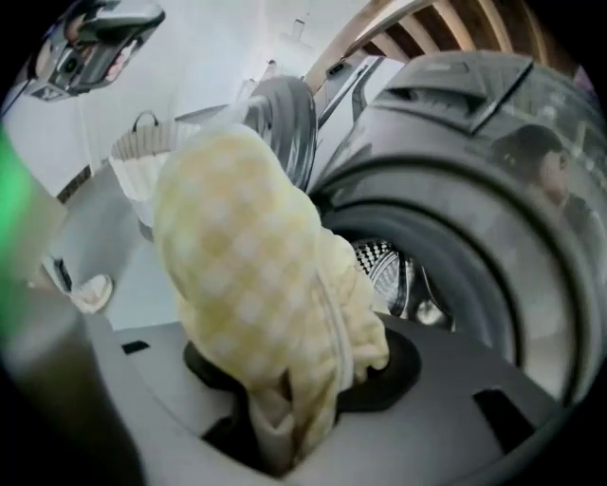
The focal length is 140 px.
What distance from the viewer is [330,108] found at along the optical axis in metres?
0.452

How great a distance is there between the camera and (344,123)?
15.73 inches

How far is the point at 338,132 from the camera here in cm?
42.3
